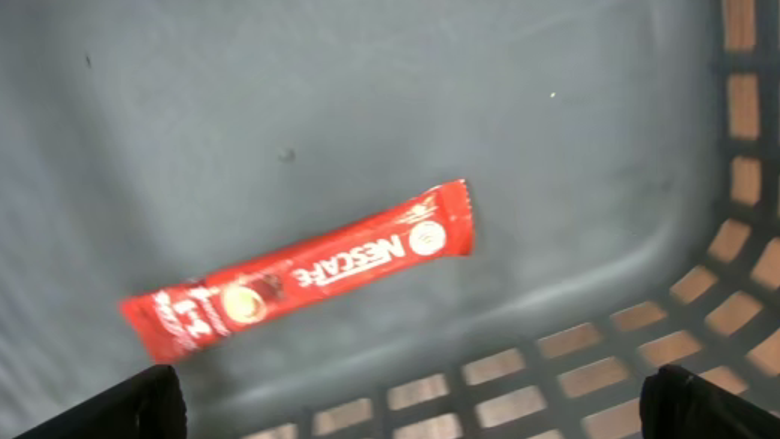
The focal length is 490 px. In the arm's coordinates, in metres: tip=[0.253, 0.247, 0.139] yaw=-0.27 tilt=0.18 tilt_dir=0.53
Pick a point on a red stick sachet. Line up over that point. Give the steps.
Red stick sachet: pixel (184, 315)
Spot straight below the gripper: (382, 205)
Gap right in the picture: about -0.088 m
Gap up in the picture: about -0.049 m
Picture right, in the arm's axes = (cos(yaw), sin(yaw)) = (cos(-0.27), sin(-0.27)) = (0.964, -0.267)
Picture up, in the arm's axes = (-sin(yaw), cos(yaw)) = (0.267, 0.964)
Move = gap right * picture right + gap up * picture up = -0.088 * (0.964, -0.267) + (-0.049) * (0.267, 0.964) = (-0.098, -0.024) m
New position = tip + move = (0.253, 0.247) + (-0.098, -0.024) = (0.155, 0.223) m
Length of the move = sqrt((-0.098)^2 + (-0.024)^2) = 0.101 m
Lined up before moving (within 0.02 m)? 0.101 >= 0.02, so no
